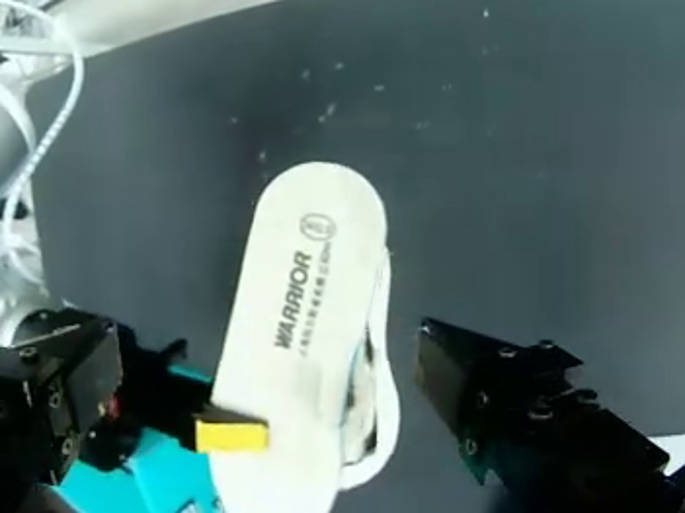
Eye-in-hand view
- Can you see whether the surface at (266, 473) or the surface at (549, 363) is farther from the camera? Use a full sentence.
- When the surface at (266, 473) and the surface at (549, 363) are compared by camera distance, the farther is the surface at (266, 473).
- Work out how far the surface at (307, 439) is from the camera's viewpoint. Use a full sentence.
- The distance between the lens and the surface at (307, 439) is 8.4 in.
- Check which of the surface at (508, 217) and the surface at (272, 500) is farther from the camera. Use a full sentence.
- Between the surface at (272, 500) and the surface at (508, 217), the one that lies farther from the camera is the surface at (508, 217).
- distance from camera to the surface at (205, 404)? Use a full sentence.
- Along the camera's viewing axis, the surface at (205, 404) is 8.6 in out.
